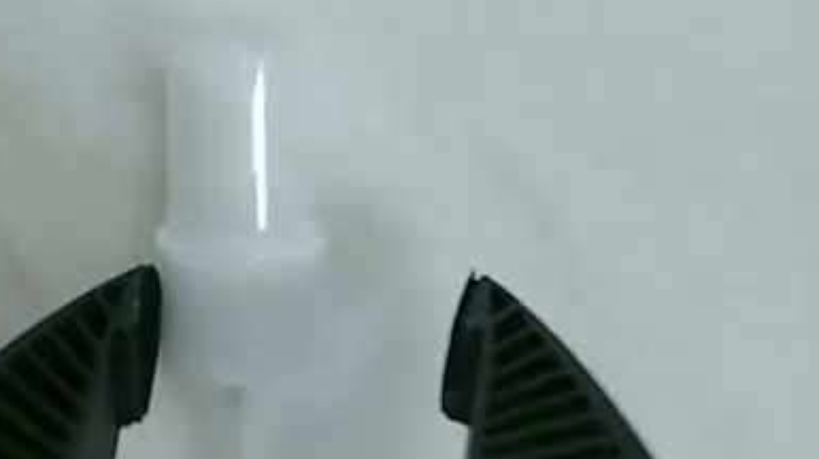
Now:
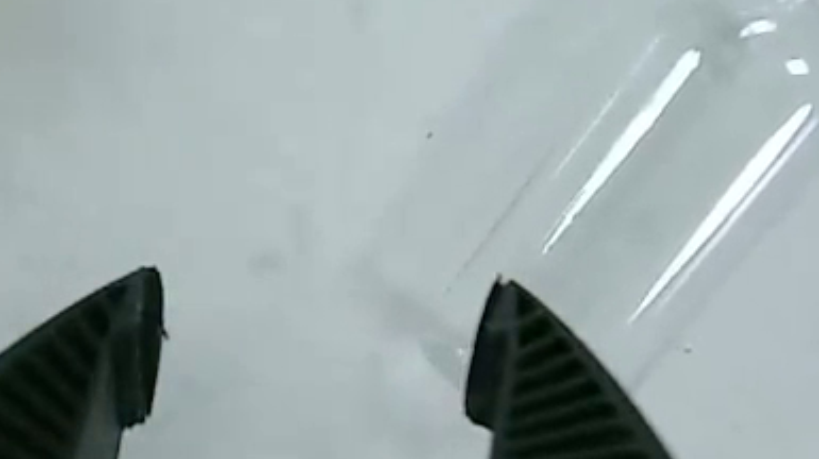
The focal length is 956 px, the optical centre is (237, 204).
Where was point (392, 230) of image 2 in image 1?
out of view
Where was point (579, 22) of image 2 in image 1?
out of view
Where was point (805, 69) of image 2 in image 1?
out of view
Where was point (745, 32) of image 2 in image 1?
out of view
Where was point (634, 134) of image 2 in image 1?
out of view
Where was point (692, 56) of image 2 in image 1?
out of view
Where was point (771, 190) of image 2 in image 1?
out of view
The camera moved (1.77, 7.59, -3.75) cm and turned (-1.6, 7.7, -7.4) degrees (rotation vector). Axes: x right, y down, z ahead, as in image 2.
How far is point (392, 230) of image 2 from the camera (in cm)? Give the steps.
Same point in image 1: out of view, so can't triangulate
Depth by eye ~ 21.9 cm
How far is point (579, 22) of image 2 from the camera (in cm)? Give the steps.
Same point in image 1: out of view, so can't triangulate
Depth by eye ~ 20.9 cm
